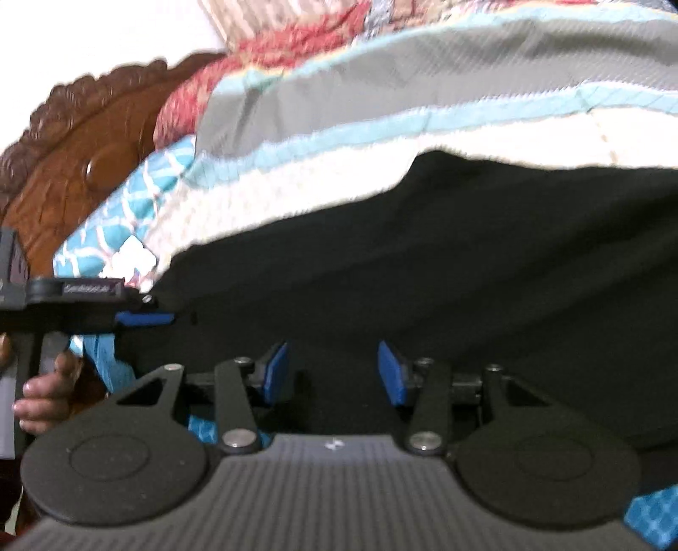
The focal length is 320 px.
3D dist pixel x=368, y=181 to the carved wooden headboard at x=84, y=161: 97.2 cm
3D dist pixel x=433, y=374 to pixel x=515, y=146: 30.9 cm
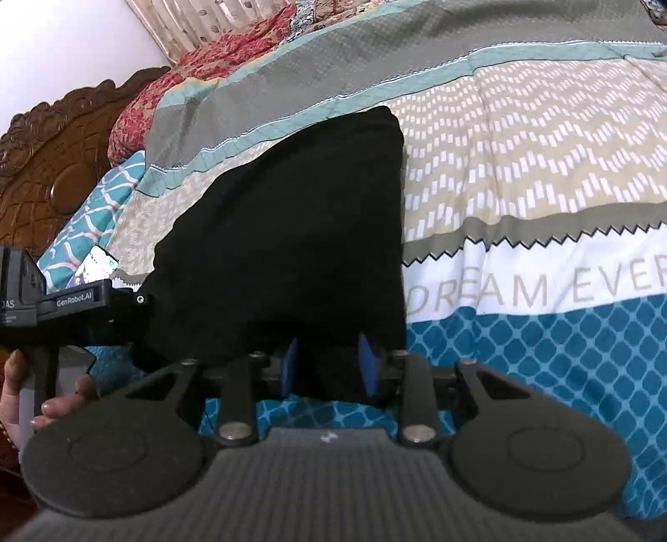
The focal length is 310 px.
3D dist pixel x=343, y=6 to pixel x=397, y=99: 65.9 cm
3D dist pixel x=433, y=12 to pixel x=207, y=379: 65.5 cm
